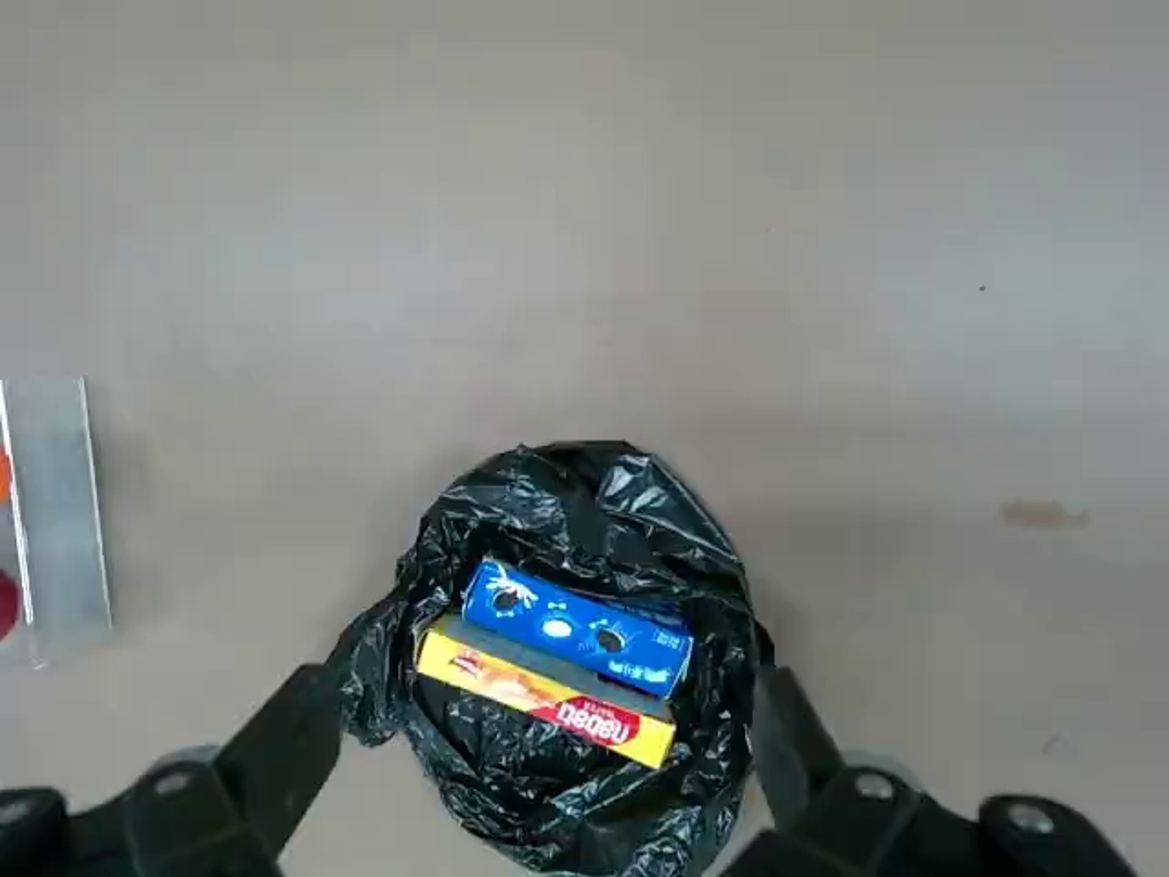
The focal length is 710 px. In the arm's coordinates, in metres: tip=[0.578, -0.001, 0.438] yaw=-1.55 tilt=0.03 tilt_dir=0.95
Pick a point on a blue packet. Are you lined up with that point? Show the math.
Blue packet: at (643, 653)
Spot straight below the gripper: (600, 458)
Gap right in the image: about 0.034 m
Gap up in the image: about -0.150 m
Image right, in the arm's axes = (cos(yaw), sin(yaw)) = (cos(-1.55), sin(-1.55)) = (0.021, -1.000)
Image up, in the arm's axes = (-sin(yaw), cos(yaw)) = (1.000, 0.021)
Move = gap right * image right + gap up * image up = 0.034 * (0.021, -1.000) + (-0.150) * (1.000, 0.021) = (-0.149, -0.037) m
New position = tip + move = (0.578, -0.001) + (-0.149, -0.037) = (0.429, -0.038) m
Distance to move = sqrt((-0.149)^2 + (-0.037)^2) = 0.154 m
Lined up (within 0.02 m)? 0.154 >= 0.02, so no
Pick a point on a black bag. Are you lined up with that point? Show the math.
Black bag: at (590, 516)
Spot straight below the gripper: (600, 458)
Gap right in the image: about -0.006 m
Gap up in the image: about -0.032 m
Image right, in the arm's axes = (cos(yaw), sin(yaw)) = (cos(-1.55), sin(-1.55)) = (0.021, -1.000)
Image up, in the arm's axes = (-sin(yaw), cos(yaw)) = (1.000, 0.021)
Move = gap right * image right + gap up * image up = -0.006 * (0.021, -1.000) + (-0.032) * (1.000, 0.021) = (-0.032, 0.005) m
New position = tip + move = (0.578, -0.001) + (-0.032, 0.005) = (0.546, 0.004) m
Distance to move = sqrt((-0.032)^2 + 0.005^2) = 0.032 m
Lined up (within 0.02 m)? 0.032 >= 0.02, so no
